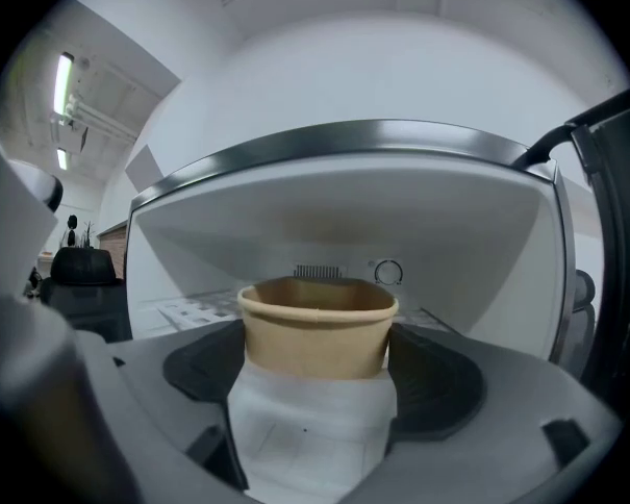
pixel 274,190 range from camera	8.7cm
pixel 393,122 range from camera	5.8cm
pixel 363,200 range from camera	9.1cm
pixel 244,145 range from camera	7.9cm
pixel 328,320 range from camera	6.4cm
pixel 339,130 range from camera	6.5cm
